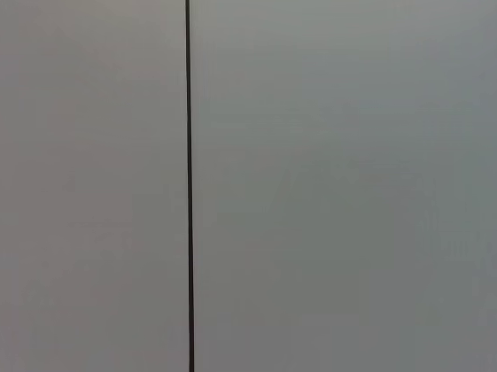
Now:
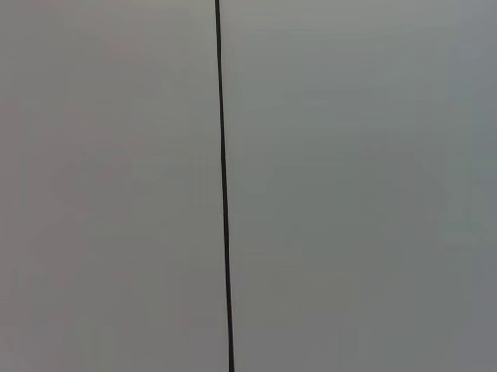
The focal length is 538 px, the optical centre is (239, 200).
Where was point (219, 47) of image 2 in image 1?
[187, 56]
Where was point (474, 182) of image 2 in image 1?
[440, 197]
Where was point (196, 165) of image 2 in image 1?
[160, 174]
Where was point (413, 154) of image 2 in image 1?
[380, 168]
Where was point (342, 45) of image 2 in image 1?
[311, 58]
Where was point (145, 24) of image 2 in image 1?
[113, 31]
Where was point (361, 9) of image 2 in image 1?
[331, 22]
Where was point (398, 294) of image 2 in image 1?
[362, 309]
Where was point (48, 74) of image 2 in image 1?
[10, 79]
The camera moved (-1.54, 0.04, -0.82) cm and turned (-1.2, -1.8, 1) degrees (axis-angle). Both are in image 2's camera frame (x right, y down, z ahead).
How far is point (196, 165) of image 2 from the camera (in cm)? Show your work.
In image 1: (160, 174)
Lens distortion: small
Without the rotation = (160, 174) rotated by (1.2, 1.8, -1) degrees = (177, 164)
Disparity in x = 177 - 196 = -19 px
Pixels from centre = 177 - 239 = -62 px
Depth = (focal length * move right - pixels from centre * move ahead) / disparity = (538 * (-1.54) - (-62) * (-0.82)) / (-19) = (-828.52 - 50.84) / (-19) = -879.36 / (-19) = 46.3 cm
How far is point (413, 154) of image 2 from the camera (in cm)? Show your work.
In image 1: (380, 168)
Lens distortion: small
Without the rotation = (380, 168) rotated by (1.2, 1.8, -1) degrees = (398, 154)
Disparity in x = 398 - 413 = -15 px
Pixels from centre = 398 - 239 = 159 px
Depth = (focal length * move right - pixels from centre * move ahead) / disparity = (538 * (-1.54) - 159 * (-0.82)) / (-15) = (-828.52 - (-130.38)) / (-15) = -698.14 / (-15) = 46.5 cm
